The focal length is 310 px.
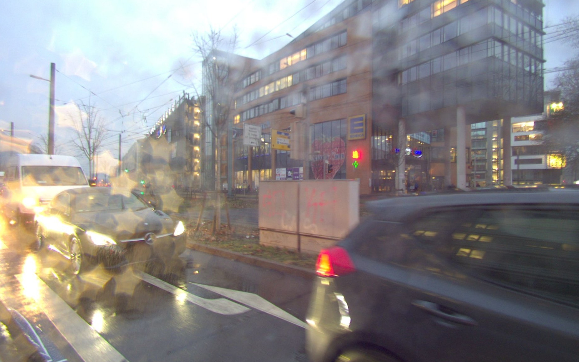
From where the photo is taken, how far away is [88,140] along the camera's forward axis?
16.2 m

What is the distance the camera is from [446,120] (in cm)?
4006

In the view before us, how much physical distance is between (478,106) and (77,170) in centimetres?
3622

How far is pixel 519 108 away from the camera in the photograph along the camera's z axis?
112 ft

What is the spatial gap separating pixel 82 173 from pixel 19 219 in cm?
234

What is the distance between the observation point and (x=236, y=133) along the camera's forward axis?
62268 mm

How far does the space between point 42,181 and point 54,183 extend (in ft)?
5.02

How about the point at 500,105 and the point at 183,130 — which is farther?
the point at 183,130

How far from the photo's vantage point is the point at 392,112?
4000 cm

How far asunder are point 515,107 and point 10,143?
62736 mm

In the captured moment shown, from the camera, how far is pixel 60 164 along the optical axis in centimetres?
1067

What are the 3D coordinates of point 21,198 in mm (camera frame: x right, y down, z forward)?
(-8025, 507, 9130)

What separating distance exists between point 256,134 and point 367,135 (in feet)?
50.8

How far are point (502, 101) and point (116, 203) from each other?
1419 inches

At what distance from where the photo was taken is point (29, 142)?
3222 cm

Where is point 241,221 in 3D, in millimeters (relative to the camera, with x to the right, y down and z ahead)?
(-2174, 1805, 14169)

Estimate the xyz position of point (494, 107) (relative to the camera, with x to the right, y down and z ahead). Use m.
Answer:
(21.93, -7.66, 33.76)

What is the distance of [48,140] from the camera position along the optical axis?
24.0 m

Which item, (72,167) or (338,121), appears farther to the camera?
(338,121)

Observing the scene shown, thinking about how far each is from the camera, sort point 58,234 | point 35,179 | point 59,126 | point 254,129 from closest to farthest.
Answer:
1. point 58,234
2. point 35,179
3. point 59,126
4. point 254,129

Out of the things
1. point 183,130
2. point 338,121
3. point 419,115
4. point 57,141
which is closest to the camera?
point 57,141

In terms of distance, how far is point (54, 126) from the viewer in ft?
70.3

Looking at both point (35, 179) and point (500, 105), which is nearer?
point (35, 179)
